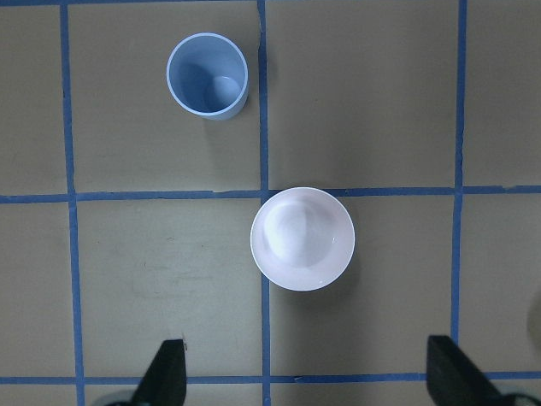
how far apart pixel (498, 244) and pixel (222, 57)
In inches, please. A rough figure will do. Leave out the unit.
16
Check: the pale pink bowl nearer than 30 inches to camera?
Yep.
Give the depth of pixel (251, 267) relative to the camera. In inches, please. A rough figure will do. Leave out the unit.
20
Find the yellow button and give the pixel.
Not in the image.
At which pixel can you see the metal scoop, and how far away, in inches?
Metal scoop not found.
